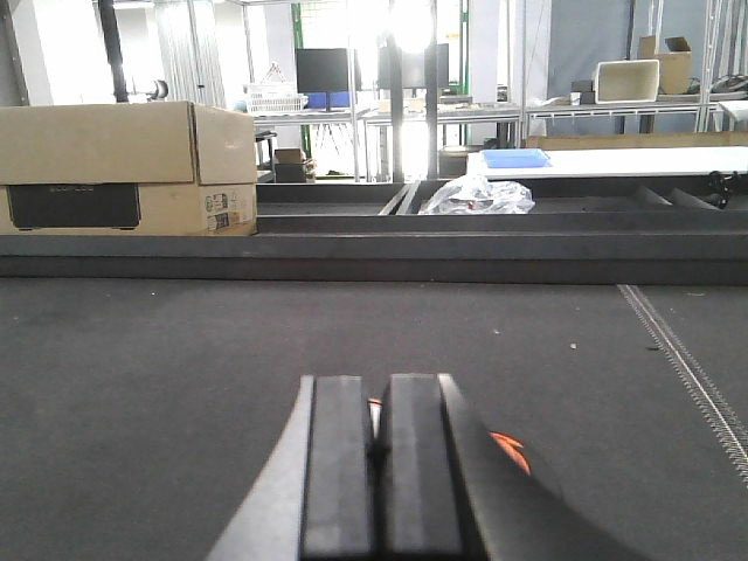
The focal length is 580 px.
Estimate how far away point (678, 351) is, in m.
0.677
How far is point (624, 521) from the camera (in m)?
0.436
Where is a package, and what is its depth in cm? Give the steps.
Location: (469, 193)
Opposite edges: (434, 195), (531, 195)
Apparent size = 531 - 434 = 97 px
Real size ~ 27.7 cm
Distance from the camera = focal length * real size / apparent size = 580 * 27.7 / 97 = 165.6 cm
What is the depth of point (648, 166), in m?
2.025
